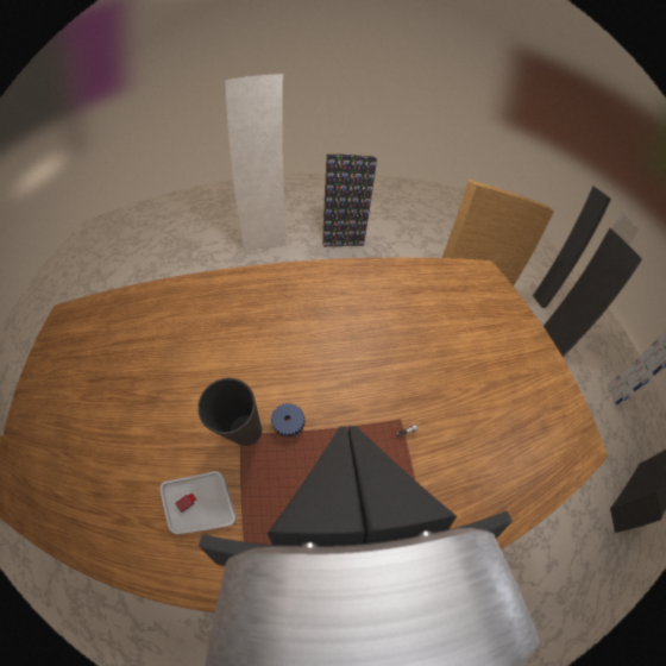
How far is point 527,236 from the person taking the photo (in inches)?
49.06

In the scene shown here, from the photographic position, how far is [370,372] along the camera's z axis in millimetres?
483

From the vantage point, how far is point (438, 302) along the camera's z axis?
0.627 meters

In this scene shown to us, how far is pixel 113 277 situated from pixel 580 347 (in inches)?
186.01

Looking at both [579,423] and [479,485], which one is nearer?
[479,485]

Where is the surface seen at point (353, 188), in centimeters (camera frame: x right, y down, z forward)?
(16.5, -114.3, 177.7)

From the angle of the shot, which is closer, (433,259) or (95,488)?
(95,488)

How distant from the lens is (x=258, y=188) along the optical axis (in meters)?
1.694

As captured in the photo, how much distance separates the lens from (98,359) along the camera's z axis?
0.441m

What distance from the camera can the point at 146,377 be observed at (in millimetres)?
433

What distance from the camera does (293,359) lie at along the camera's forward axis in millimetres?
492

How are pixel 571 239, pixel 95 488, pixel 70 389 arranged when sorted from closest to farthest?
pixel 95 488, pixel 70 389, pixel 571 239

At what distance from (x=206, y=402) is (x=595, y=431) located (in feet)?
2.966

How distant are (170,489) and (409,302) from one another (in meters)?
0.654

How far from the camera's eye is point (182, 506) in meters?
0.284

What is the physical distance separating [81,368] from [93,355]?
5.1 cm

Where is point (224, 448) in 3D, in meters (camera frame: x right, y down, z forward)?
(-0.183, 0.195, 0.368)
